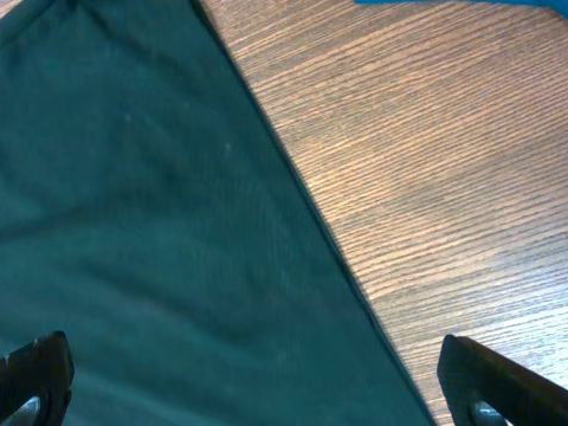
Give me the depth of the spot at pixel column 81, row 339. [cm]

25.7 centimetres

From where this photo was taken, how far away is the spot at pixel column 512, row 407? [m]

0.072 metres

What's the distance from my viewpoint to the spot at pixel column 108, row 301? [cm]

25.1 centimetres

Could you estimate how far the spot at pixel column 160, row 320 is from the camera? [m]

0.246 metres

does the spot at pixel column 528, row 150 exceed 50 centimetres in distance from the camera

No

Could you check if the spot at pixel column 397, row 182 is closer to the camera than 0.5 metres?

Yes

